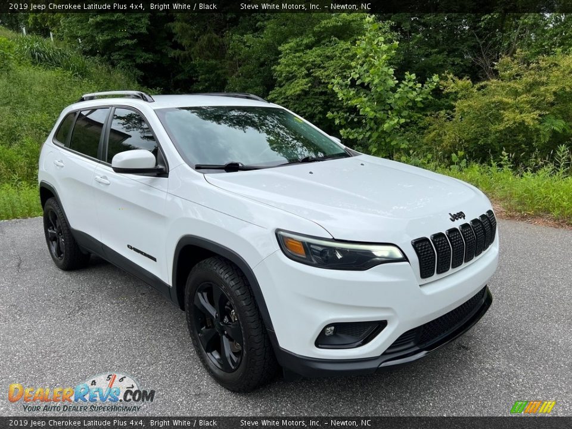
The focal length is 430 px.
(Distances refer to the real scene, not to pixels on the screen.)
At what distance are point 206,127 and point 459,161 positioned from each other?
792cm

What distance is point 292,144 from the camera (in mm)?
3391

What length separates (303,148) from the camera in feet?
11.1

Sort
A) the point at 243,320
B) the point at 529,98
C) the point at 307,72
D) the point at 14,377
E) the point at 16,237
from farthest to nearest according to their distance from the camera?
the point at 307,72, the point at 529,98, the point at 16,237, the point at 14,377, the point at 243,320

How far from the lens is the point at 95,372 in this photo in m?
2.76

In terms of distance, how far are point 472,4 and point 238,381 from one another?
20782mm

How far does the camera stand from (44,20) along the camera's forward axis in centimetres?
3394

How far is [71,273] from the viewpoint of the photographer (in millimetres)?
4387

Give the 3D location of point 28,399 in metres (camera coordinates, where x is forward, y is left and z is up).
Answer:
(2.53, 1.50, -1.08)

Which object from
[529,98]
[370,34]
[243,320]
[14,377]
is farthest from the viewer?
[529,98]

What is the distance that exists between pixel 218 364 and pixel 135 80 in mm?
21475

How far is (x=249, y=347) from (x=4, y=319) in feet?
7.90

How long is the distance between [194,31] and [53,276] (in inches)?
773

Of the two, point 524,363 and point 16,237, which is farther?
point 16,237

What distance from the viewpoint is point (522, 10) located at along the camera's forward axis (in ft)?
54.6

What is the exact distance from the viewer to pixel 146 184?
2.93 meters

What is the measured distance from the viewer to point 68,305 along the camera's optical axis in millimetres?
3672

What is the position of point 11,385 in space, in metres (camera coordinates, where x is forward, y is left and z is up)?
(2.63, 1.67, -1.04)

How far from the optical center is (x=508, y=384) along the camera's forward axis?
2576 millimetres

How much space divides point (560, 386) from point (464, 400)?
0.62 meters

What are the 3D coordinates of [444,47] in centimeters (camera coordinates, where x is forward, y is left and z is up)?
(1805, -663, 698)

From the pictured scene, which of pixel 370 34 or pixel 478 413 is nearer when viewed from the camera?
pixel 478 413

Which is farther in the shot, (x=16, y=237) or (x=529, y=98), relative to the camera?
(x=529, y=98)
